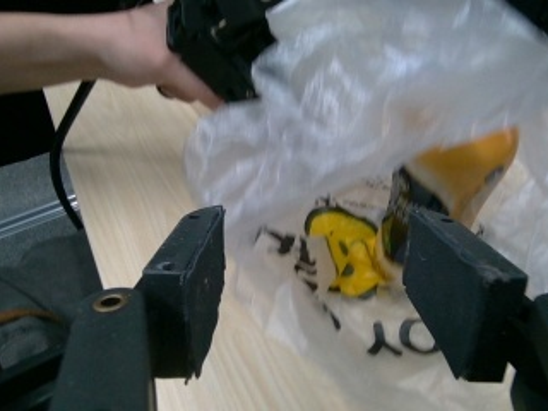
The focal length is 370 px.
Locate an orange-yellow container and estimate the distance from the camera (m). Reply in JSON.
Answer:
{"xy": [466, 172], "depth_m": 0.170}

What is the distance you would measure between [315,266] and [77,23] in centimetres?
25.1

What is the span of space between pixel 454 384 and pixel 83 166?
1.251 ft

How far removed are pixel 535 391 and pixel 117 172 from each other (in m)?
0.384

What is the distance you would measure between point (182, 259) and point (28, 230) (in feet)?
4.521

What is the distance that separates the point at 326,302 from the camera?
0.841 feet

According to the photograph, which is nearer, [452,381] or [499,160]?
[499,160]

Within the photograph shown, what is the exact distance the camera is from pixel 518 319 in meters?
0.067

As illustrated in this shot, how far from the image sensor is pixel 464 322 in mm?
72

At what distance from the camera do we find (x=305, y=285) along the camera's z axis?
0.261 metres

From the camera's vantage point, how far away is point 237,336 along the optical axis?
251 millimetres

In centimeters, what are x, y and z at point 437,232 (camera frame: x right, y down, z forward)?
(3.8, 0.6, 8.5)

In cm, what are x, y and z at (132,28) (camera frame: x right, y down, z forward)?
(-10.2, -12.8, 26.9)

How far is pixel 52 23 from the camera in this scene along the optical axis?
276 mm

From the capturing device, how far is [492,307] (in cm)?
6.7

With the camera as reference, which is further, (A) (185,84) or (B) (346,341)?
(A) (185,84)

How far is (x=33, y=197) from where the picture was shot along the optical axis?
1.295 meters

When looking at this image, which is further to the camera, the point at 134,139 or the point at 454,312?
the point at 134,139

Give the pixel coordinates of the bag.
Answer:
[396, 95]
